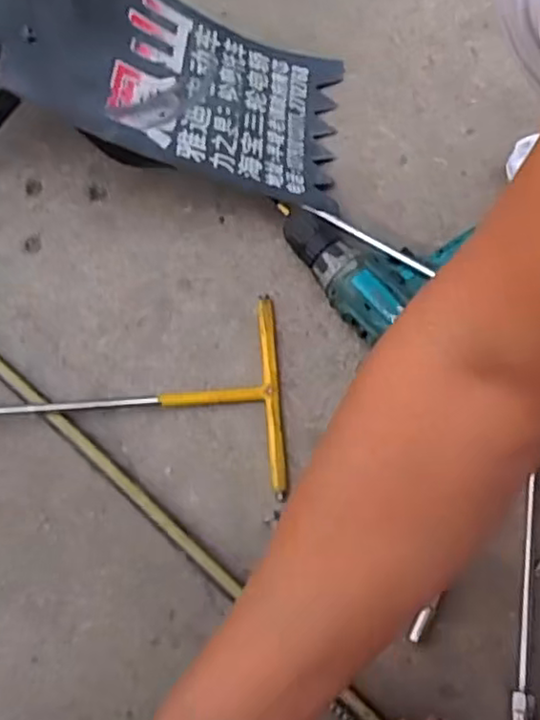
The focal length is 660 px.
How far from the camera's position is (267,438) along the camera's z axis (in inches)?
22.30

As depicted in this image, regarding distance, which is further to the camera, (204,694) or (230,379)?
(230,379)

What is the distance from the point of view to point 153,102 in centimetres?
57.4

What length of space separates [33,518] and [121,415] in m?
0.106

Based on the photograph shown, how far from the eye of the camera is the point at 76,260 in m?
0.630

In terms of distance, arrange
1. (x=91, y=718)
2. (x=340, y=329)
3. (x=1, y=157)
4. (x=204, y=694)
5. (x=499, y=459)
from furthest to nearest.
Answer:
(x=1, y=157), (x=340, y=329), (x=91, y=718), (x=204, y=694), (x=499, y=459)

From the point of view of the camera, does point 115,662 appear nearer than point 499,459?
No

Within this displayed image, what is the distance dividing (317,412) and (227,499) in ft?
0.344

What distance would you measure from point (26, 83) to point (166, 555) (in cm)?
38.2

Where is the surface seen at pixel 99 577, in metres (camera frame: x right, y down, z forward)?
(-0.135, 0.172, 0.542)

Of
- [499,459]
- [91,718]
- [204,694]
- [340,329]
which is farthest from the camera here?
[340,329]

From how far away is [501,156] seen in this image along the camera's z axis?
25.27 inches

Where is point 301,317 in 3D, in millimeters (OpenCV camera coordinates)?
(30, -39, 602)

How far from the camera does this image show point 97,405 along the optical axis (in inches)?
22.36

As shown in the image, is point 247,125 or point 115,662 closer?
point 115,662

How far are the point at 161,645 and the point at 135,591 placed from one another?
46mm

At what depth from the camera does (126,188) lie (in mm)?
646

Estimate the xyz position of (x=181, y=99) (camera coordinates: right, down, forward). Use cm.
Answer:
(-7.8, -23.1, 58.7)

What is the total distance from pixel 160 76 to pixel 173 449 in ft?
1.077

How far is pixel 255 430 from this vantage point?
22.54 inches

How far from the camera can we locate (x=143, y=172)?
0.648 meters

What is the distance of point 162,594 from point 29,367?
0.741 feet

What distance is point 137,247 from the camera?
62.9 centimetres
